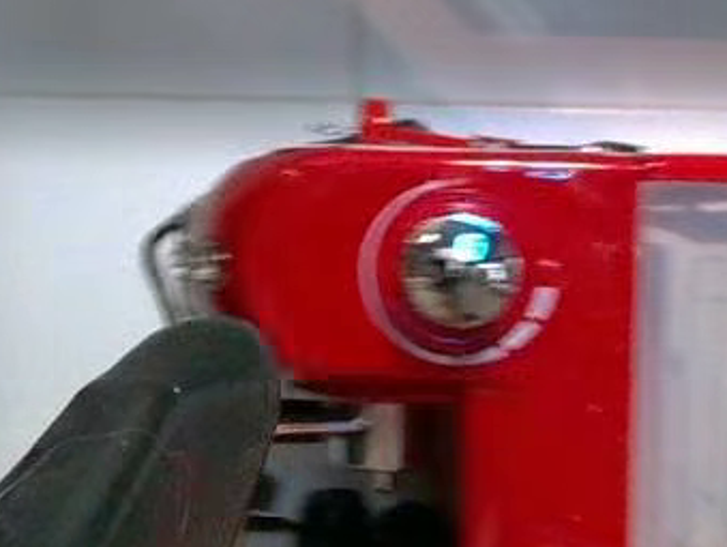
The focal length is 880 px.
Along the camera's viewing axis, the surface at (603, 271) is thirty-four centimetres out.
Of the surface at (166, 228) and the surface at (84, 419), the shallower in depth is the surface at (84, 419).
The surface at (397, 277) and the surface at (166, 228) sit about fourteen centimetres from each other.
